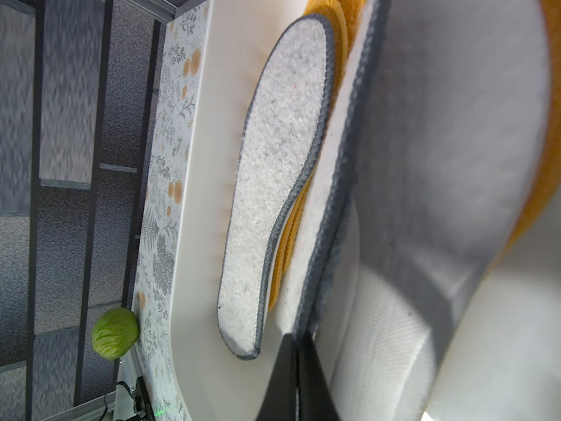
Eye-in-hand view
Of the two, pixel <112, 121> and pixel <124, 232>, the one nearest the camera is pixel <112, 121>.
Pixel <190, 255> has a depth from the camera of 22 cm.
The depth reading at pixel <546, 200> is 9 cm.
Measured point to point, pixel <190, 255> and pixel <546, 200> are 23 cm apart.
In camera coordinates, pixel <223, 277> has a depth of 22 cm.
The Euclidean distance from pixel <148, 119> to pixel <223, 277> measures 53 cm.
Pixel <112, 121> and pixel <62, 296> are 41 cm apart.
